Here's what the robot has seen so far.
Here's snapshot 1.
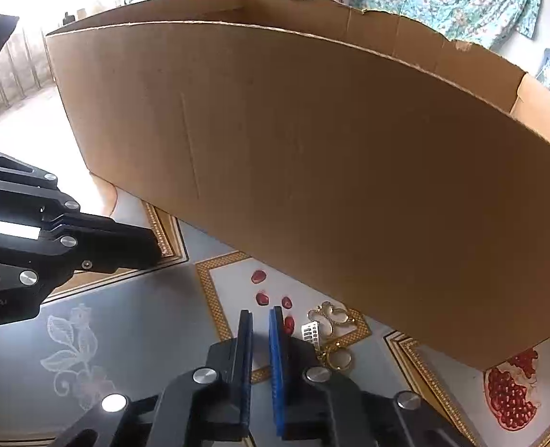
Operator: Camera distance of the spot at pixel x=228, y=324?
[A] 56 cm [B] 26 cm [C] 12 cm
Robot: C
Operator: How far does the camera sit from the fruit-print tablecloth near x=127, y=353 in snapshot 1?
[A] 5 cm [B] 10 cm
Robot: B
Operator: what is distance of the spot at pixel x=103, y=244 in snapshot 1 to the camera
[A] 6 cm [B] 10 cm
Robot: B
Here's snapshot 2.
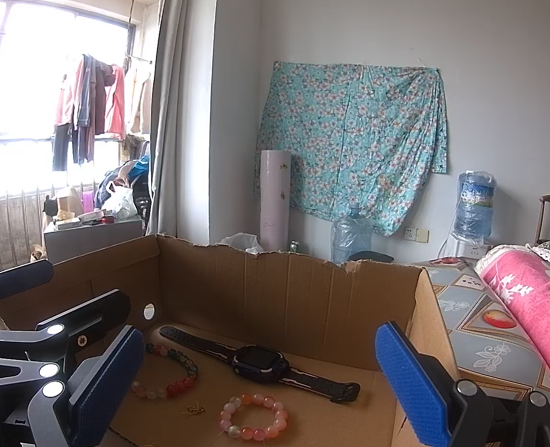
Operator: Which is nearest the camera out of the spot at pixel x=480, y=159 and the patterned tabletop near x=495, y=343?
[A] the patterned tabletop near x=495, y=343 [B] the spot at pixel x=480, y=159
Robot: A
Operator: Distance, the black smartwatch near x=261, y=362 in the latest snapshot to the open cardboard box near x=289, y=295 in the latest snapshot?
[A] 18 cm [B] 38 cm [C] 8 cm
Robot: C
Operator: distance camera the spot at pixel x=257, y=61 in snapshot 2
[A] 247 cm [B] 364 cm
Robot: A
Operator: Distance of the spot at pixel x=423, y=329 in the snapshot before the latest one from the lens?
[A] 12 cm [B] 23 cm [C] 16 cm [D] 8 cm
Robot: A
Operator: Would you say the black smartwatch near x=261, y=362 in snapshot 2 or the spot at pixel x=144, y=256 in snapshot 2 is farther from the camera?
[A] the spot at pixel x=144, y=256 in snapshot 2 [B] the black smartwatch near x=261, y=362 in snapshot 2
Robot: A
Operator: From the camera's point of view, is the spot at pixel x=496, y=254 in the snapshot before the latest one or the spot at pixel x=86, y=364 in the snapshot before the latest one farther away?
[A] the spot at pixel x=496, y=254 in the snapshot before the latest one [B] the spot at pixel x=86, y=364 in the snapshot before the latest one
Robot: B
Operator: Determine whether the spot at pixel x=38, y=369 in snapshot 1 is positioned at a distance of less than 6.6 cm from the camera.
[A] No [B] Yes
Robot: A
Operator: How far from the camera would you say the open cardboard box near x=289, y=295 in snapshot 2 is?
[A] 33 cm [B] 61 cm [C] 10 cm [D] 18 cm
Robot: A
